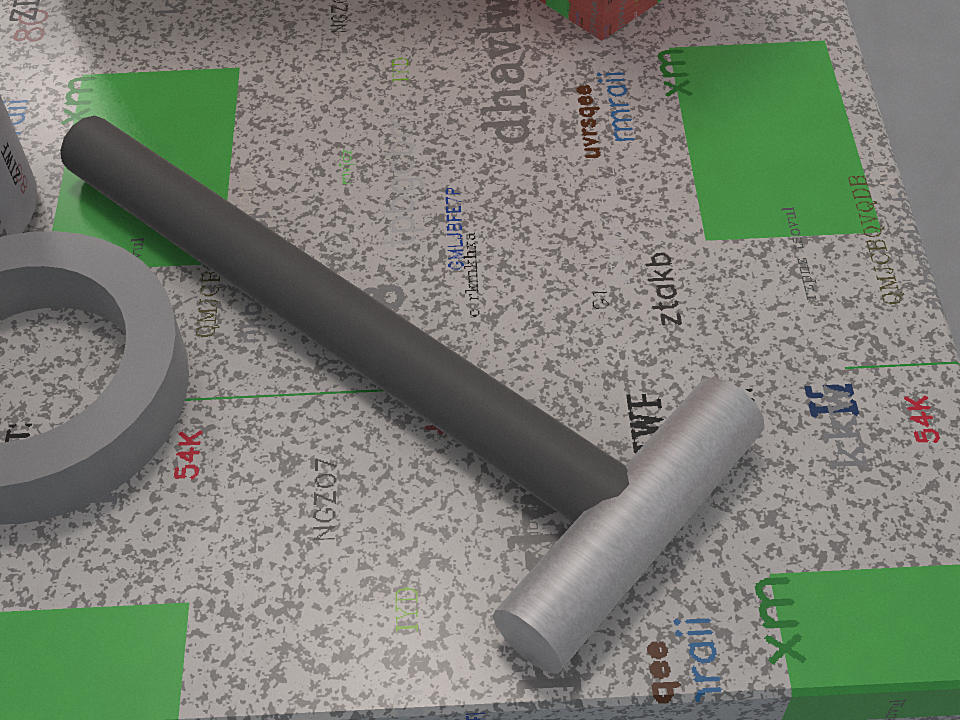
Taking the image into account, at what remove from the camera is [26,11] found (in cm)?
60.5

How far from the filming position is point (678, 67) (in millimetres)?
573

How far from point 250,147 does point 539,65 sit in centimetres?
12.9

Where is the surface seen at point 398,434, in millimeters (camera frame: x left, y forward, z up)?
(28, 464, -26)

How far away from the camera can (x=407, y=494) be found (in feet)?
1.476

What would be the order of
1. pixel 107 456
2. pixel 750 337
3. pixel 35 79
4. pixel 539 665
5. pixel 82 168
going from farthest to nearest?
pixel 35 79 > pixel 82 168 > pixel 750 337 > pixel 107 456 > pixel 539 665

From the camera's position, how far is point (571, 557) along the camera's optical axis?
40.5cm

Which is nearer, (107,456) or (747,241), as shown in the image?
(107,456)

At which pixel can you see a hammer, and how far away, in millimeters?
(455, 400), 444 millimeters

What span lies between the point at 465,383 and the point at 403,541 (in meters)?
0.056

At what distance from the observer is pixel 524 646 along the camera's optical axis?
407 millimetres

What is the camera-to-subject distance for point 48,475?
1.409 feet

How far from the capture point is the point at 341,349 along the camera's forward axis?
46.6 cm

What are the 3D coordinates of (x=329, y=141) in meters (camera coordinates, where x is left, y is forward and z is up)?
(0.062, 0.551, 0.090)

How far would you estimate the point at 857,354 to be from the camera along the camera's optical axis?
480 millimetres

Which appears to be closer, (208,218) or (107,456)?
(107,456)

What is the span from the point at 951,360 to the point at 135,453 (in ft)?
0.945

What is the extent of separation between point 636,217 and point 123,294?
19.6 cm
